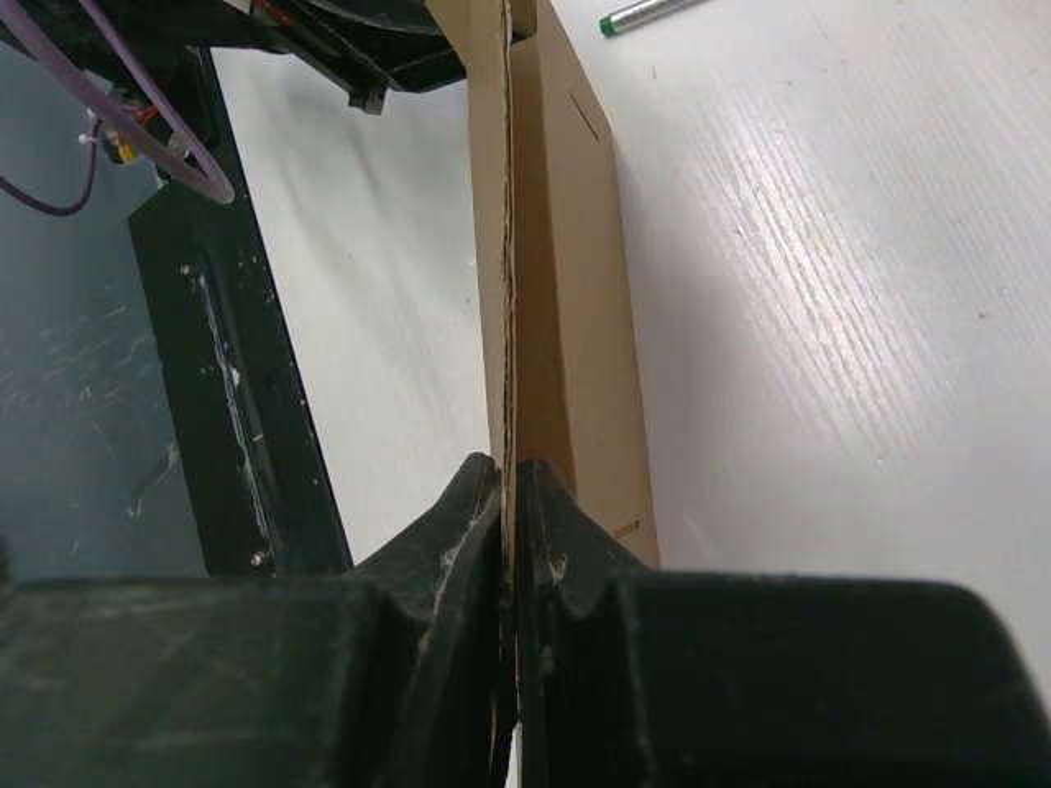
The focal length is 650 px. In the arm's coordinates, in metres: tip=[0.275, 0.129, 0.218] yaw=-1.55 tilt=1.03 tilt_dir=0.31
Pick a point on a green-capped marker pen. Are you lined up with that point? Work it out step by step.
Green-capped marker pen: pixel (608, 23)
Going straight down, the gripper lands at: (689, 459)
Error right in the picture ≈ -0.037 m
Error up in the picture ≈ 0.250 m
Picture right, in the arm's axes = (cos(yaw), sin(yaw)) = (cos(-1.55), sin(-1.55)) = (0.021, -1.000)
Picture up, in the arm's axes = (-sin(yaw), cos(yaw)) = (1.000, 0.021)
Move = error right * picture right + error up * picture up = -0.037 * (0.021, -1.000) + 0.250 * (1.000, 0.021) = (0.249, 0.042) m
New position = tip + move = (0.275, 0.129) + (0.249, 0.042) = (0.524, 0.171) m
Distance to move = sqrt(0.249^2 + 0.042^2) = 0.253 m
Lined up (within 0.02 m)? 0.253 >= 0.02, so no
